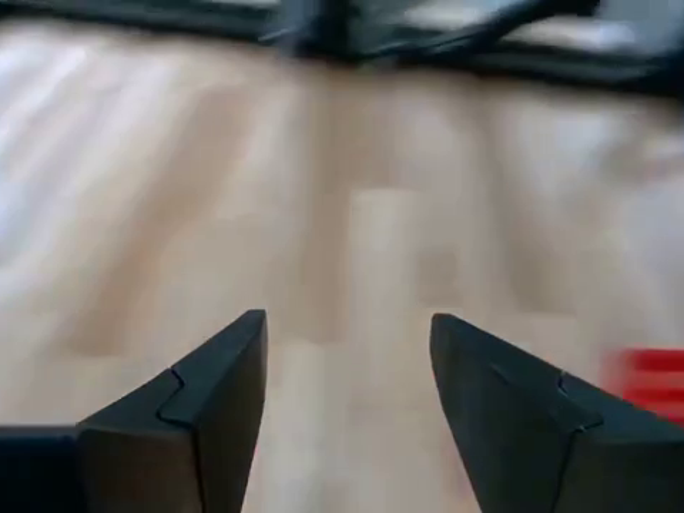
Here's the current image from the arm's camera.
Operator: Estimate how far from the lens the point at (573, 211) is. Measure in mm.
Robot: 386mm
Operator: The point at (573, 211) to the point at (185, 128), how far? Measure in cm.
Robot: 33.1cm
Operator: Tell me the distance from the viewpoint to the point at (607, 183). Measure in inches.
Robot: 16.4in
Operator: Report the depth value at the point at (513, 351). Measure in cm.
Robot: 8.5cm
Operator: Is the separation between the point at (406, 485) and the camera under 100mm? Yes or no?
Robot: No
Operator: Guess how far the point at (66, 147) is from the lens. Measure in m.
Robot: 0.357m
